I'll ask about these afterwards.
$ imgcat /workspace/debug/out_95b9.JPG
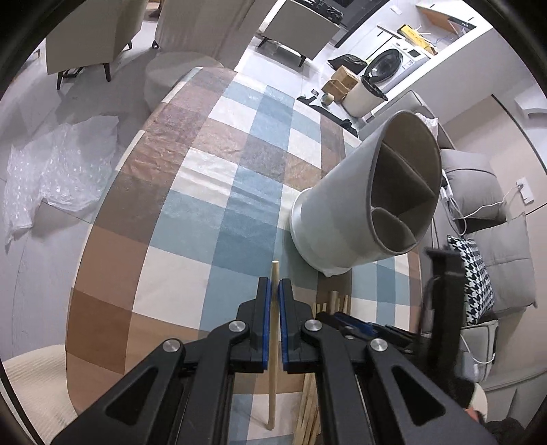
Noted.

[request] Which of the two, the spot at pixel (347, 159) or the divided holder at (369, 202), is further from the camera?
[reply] spot at pixel (347, 159)
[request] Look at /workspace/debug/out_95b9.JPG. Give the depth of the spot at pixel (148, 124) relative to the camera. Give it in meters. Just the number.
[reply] 0.201
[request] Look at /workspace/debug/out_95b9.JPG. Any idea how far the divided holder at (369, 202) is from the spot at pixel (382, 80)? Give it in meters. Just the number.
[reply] 1.866
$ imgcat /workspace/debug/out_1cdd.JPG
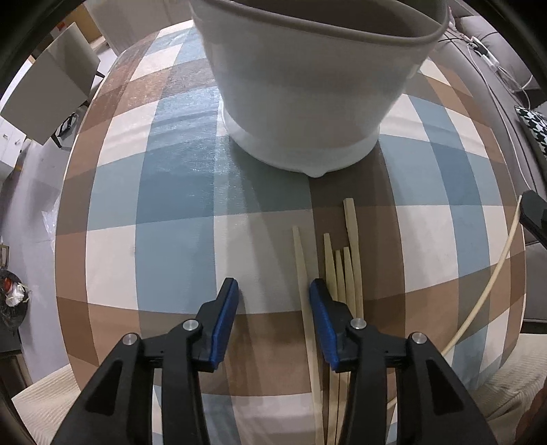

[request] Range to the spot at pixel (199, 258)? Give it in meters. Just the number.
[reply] 0.127
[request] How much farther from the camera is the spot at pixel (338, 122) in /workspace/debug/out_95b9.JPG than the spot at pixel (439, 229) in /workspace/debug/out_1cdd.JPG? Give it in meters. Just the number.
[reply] 0.806
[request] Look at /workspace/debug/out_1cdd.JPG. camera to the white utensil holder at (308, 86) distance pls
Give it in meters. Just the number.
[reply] 0.060
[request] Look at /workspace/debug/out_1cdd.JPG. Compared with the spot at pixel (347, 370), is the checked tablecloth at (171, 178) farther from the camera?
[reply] Yes.
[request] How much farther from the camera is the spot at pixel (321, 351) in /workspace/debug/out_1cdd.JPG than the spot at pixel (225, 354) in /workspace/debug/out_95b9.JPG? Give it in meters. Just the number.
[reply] 0.055
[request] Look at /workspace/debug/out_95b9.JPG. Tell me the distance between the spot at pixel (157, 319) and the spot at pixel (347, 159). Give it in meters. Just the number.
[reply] 0.224
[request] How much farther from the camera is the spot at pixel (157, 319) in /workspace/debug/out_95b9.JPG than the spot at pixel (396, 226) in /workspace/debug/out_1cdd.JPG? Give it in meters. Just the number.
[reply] 0.024
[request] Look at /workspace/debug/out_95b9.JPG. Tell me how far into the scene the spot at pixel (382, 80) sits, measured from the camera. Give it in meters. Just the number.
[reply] 1.234
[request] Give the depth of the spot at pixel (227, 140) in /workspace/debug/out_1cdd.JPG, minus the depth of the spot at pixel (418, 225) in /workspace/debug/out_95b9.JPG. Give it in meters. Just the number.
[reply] -0.046
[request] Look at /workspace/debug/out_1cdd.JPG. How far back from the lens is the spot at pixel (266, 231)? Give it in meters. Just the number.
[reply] 0.130
